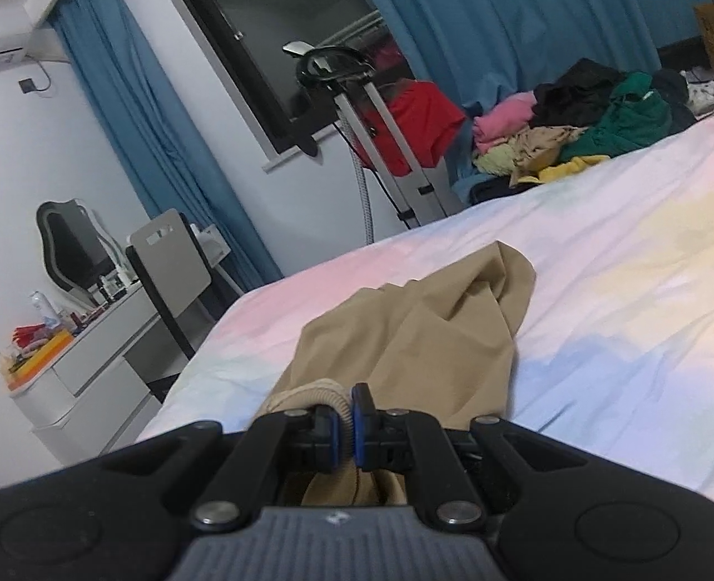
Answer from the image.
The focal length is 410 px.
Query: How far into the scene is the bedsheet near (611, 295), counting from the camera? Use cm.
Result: 31.5 cm.
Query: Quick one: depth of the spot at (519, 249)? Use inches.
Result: 18.0 in.
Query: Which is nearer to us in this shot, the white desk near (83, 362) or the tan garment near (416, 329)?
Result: The tan garment.
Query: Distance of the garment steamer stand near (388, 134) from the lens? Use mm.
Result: 1265 mm.
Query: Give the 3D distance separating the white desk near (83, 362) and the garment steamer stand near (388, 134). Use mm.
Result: 1239 mm.
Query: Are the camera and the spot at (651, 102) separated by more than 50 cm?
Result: Yep.
